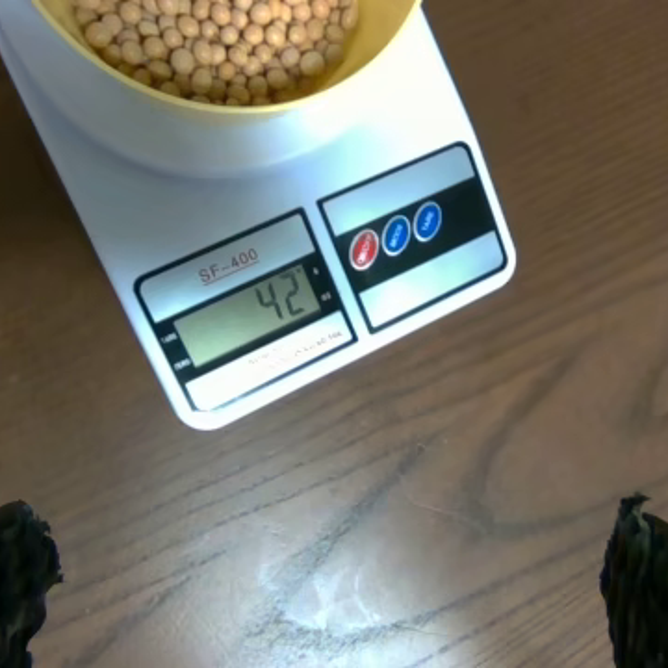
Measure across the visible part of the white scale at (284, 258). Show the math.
Actual span ≈ 15.0 cm
Opposite edges: (84, 223), (438, 51)
Apparent span = √((438 - 84)² + (223 - 51)²) = 394 px
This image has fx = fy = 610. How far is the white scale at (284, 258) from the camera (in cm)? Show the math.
Distance = focal length × actual span / apparent span = 610 × 15.0 / 394 = 23.2 cm
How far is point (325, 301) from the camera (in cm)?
23.0
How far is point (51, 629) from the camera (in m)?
0.221
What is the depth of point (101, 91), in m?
0.186
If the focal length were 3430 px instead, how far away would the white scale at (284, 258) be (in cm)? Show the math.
Distance = focal length × actual span / apparent span = 3430 × 15.0 / 394 = 130.6 cm
